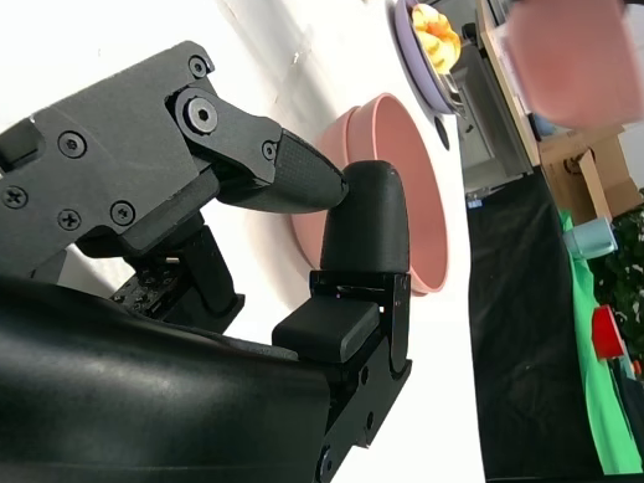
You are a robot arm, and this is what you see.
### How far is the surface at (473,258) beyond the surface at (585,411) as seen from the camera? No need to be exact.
Roughly 9 inches

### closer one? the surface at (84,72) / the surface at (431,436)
The surface at (84,72)

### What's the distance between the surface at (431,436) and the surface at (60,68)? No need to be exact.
Roughly 15 inches

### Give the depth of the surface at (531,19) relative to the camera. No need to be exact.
Roughly 12 inches

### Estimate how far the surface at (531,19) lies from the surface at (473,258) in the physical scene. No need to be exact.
Roughly 29 inches

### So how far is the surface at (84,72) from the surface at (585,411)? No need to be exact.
Roughly 32 inches

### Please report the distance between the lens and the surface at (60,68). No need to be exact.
Roughly 8 inches

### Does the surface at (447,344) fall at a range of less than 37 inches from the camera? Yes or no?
Yes

